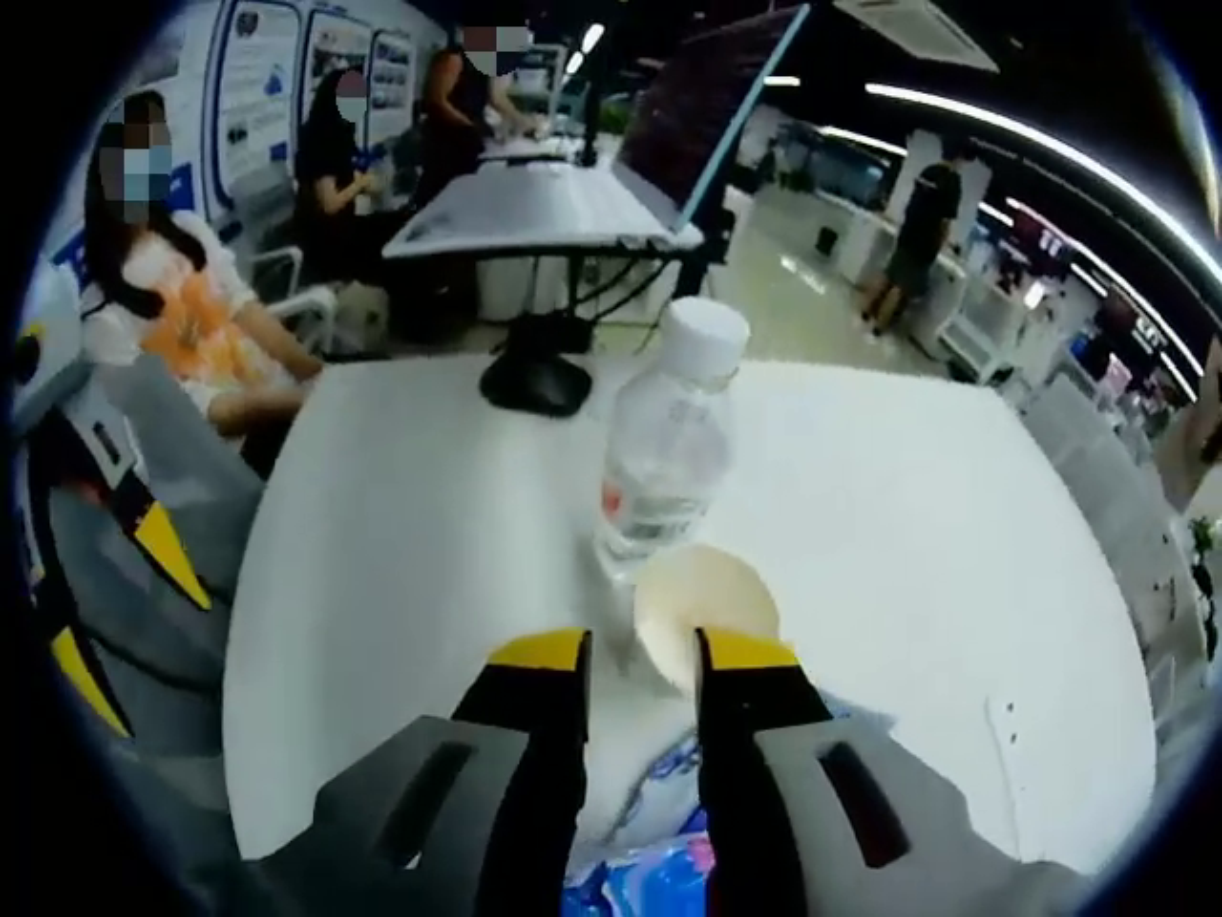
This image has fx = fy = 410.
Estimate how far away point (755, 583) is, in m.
0.17
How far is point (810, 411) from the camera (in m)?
0.41
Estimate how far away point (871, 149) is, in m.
2.81
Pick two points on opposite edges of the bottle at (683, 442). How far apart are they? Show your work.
Actual size ≈ 5.2 cm
Opposite edges: (610, 431), (730, 450)
Apparent size = sqrt((730 - 610)^2 + (450 - 431)^2) = 121 px
